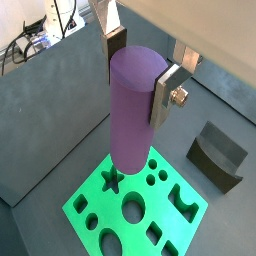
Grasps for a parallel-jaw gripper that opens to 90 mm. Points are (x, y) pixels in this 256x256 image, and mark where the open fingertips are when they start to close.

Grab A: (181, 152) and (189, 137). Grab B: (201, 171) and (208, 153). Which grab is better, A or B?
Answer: B

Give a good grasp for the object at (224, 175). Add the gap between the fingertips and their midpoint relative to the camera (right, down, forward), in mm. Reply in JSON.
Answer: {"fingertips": [[212, 155], [215, 188]], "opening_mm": 70, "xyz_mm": [231, 82, 404]}

